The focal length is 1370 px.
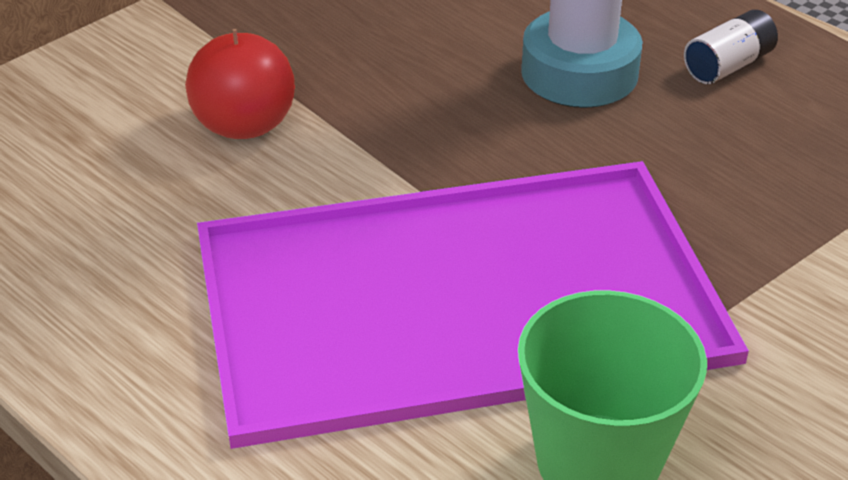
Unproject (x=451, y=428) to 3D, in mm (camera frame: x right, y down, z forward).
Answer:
(14, 98, 710)

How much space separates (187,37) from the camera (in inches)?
39.10

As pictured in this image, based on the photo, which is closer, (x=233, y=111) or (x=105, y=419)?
(x=105, y=419)

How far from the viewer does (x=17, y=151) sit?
88.9 centimetres

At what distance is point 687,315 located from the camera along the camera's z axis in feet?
2.52

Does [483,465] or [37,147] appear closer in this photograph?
[483,465]

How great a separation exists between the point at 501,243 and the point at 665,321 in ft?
0.56

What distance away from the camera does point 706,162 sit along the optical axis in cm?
88.1

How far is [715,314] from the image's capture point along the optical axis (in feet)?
2.50

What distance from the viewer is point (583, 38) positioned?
0.91 meters

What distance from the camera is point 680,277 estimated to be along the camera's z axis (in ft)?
2.60

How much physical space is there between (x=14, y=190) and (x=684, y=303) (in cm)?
41.9

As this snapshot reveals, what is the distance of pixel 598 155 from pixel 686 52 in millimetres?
119

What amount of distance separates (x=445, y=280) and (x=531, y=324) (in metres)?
0.14

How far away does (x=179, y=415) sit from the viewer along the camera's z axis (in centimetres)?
71.7

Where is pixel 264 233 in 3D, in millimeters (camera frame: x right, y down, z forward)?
(-96, -4, 822)

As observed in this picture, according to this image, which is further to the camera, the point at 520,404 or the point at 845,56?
the point at 845,56

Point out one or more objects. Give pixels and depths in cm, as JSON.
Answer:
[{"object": "battery", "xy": [730, 46], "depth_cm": 93.2}]
